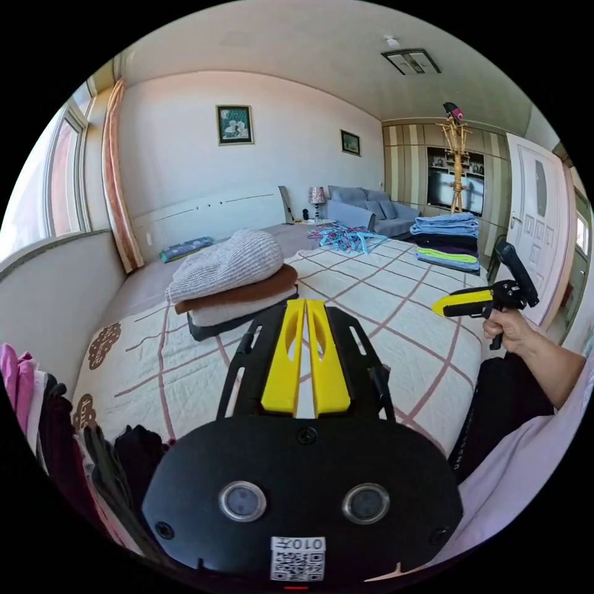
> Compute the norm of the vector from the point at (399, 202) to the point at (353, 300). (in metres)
4.788 m
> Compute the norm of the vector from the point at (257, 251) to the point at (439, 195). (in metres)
4.903 m
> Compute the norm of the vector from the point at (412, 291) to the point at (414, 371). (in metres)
0.432 m
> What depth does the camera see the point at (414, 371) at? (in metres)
0.358 m
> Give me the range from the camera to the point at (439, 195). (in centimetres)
286.3 cm
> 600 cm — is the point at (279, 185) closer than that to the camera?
Yep
